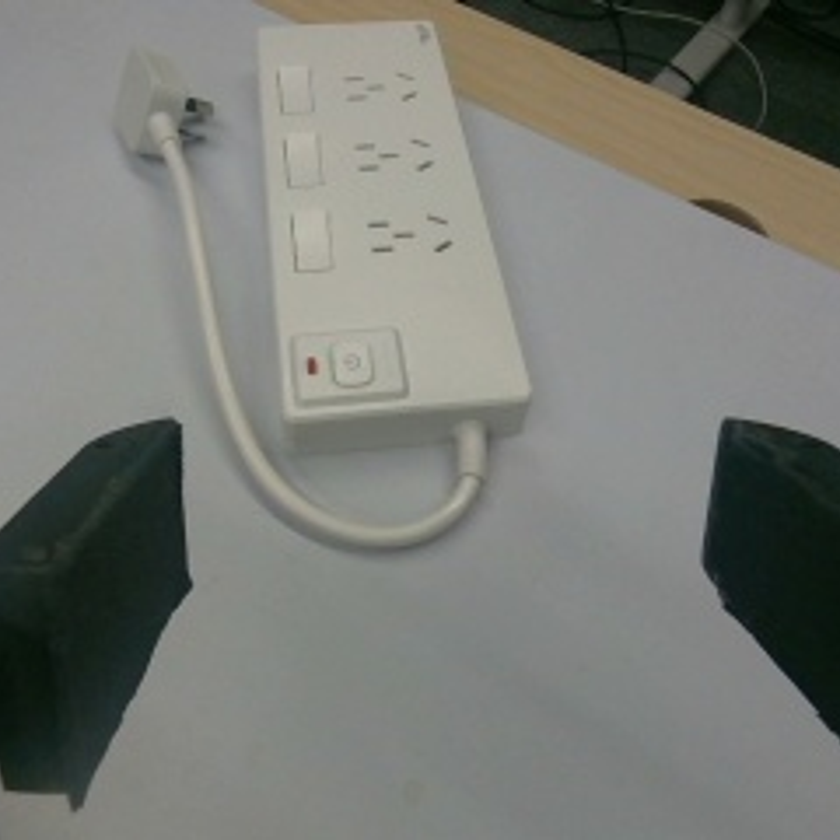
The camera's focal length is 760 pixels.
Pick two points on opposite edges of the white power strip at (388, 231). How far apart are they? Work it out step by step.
True size ≈ 8.3 cm
Opposite edges: (270, 241), (486, 224)
Size in the image = √((486 − 270)² + (241 − 224)²) = 217 px
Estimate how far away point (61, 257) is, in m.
0.311
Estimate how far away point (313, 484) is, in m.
0.264
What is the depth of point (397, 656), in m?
0.237
